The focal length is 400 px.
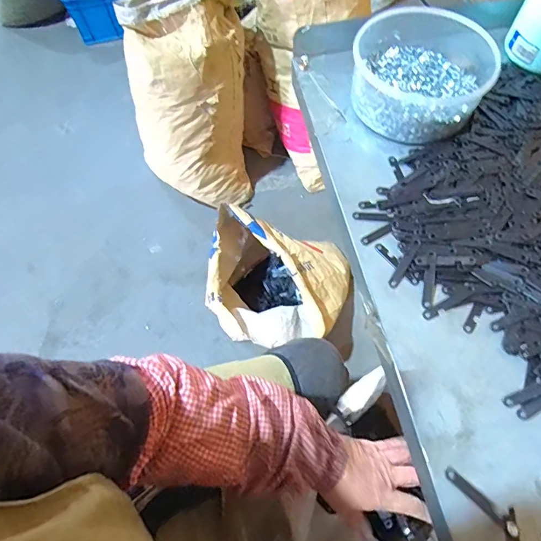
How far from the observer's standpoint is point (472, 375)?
0.331 m

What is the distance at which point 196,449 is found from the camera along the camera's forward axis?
36.5 centimetres

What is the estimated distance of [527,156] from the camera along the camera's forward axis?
0.405 metres

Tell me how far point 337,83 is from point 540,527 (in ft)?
1.538

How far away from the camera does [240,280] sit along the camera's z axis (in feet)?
4.095

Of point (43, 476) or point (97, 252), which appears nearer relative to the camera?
point (43, 476)

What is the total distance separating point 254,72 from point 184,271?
0.731m

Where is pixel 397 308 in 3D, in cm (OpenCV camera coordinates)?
(11.4, 3.3, 36.0)

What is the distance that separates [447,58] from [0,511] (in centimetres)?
58.0

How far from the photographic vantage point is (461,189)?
1.304ft

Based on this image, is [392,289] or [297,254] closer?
[392,289]

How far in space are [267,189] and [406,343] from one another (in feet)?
3.810

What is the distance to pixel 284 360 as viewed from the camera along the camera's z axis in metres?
0.630

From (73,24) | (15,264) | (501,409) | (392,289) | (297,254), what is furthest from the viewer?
(73,24)

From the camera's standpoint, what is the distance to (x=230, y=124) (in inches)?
49.61

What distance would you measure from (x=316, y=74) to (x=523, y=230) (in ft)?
1.000

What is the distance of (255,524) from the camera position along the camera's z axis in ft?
1.708

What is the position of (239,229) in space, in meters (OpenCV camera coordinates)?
(-0.087, -0.118, 1.132)

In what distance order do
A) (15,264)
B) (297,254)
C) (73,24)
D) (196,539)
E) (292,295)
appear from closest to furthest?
(196,539) < (297,254) < (292,295) < (15,264) < (73,24)

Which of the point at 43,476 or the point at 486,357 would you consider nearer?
the point at 43,476

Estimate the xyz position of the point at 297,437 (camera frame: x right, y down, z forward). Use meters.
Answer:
(0.028, 0.173, 0.431)

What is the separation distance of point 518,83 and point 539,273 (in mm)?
265

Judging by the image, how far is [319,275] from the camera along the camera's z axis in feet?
3.737
